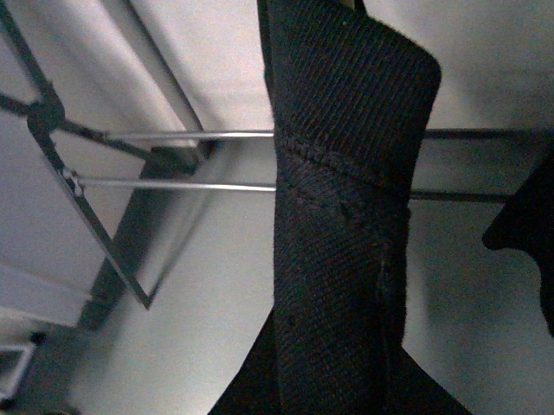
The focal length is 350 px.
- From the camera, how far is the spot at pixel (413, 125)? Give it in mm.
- 67 mm.
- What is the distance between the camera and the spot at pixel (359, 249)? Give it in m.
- 0.064 m.
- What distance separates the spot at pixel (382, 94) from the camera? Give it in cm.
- 6.5 cm.
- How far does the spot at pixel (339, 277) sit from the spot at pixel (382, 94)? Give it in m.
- 0.035 m.
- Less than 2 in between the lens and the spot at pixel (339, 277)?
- No.
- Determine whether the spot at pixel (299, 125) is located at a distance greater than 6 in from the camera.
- No.
